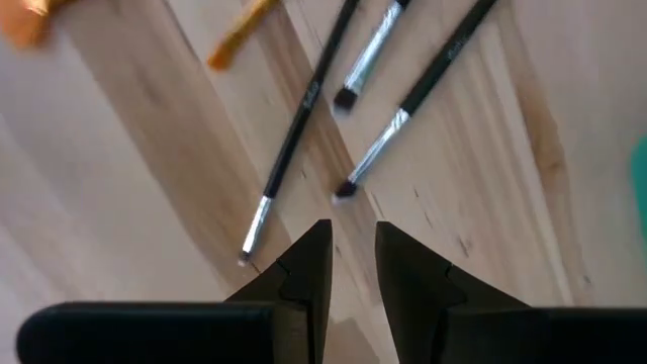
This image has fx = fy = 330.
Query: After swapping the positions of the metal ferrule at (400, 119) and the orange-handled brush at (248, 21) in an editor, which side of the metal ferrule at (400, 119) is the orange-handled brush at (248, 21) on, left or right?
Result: right
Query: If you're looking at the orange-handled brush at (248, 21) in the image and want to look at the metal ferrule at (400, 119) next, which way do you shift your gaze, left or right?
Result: right
